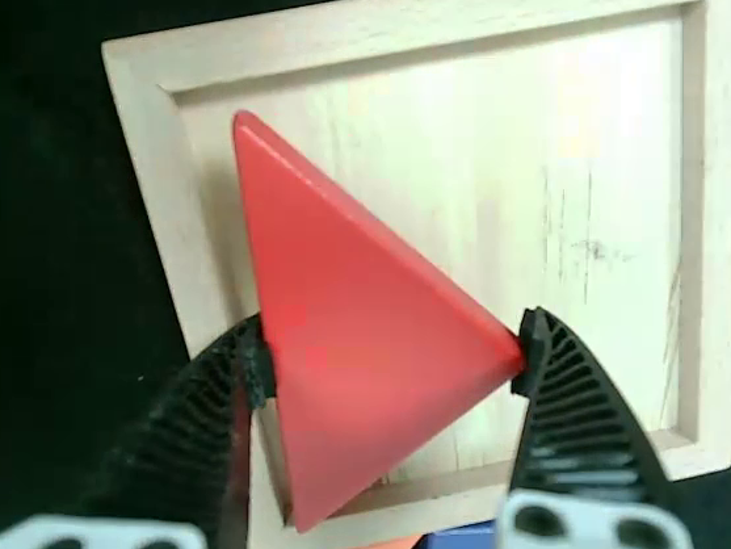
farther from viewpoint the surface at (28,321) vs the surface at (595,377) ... The surface at (28,321).
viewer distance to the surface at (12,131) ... 5 in.
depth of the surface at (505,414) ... 6 in.
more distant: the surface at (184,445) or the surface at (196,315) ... The surface at (196,315).
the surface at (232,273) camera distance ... 5 in.
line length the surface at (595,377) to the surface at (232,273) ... 3 in.
